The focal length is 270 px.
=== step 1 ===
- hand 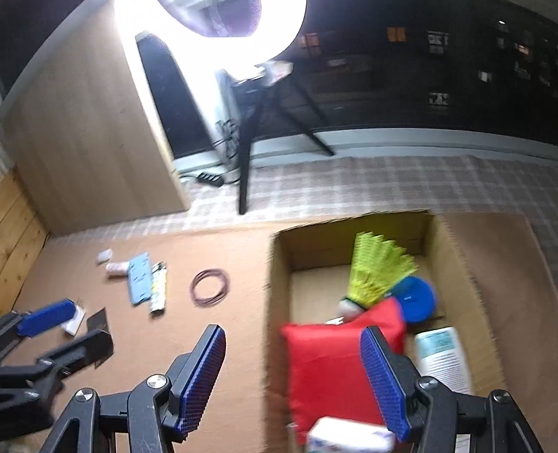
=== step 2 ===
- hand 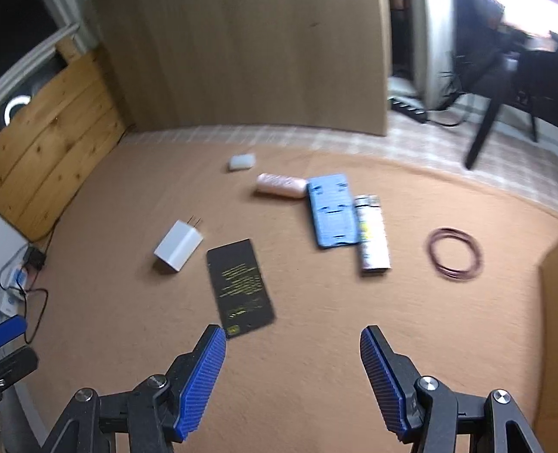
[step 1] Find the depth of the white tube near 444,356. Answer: about 0.162 m
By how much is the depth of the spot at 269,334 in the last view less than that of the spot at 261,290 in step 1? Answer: 0.087 m
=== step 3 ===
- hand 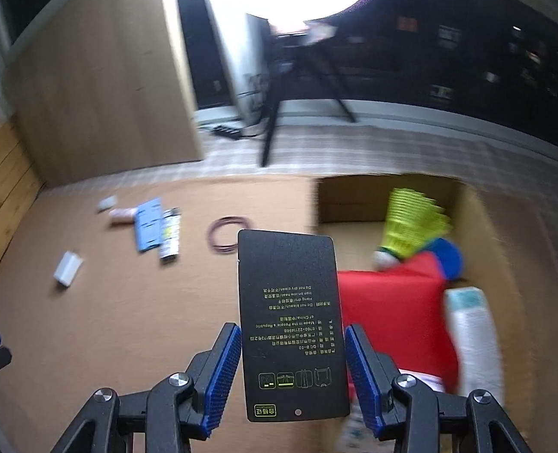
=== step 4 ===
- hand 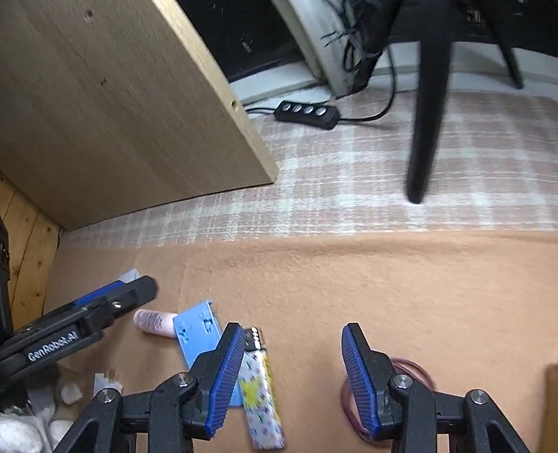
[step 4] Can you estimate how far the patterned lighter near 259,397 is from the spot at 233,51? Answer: about 0.335 m
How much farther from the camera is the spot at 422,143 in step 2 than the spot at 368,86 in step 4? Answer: 0.076 m
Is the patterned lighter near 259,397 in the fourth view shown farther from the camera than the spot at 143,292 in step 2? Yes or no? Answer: no
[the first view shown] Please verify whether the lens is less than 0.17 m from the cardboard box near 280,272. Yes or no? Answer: no
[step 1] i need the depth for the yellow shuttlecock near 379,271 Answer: about 0.216 m
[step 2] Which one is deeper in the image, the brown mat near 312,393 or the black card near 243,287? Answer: the black card
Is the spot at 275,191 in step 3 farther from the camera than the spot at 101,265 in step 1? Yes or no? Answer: no
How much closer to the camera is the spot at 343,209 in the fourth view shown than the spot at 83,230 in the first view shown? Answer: 0.367 m
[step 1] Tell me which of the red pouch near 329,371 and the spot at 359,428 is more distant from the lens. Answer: the red pouch near 329,371
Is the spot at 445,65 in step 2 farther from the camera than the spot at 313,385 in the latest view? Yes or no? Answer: yes
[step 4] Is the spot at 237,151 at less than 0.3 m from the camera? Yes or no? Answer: yes
